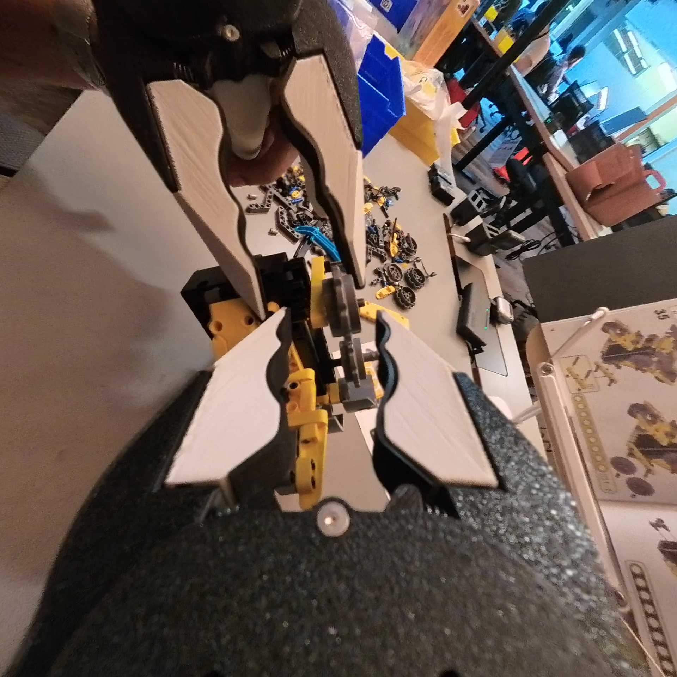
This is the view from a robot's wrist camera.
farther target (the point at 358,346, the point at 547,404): The point at 547,404.
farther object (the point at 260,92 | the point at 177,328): The point at 177,328.
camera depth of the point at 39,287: 0.212 m.
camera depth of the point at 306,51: 0.123 m.
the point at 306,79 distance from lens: 0.124 m.
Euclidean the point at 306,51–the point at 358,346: 0.136 m.
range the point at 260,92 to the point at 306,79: 0.032 m.
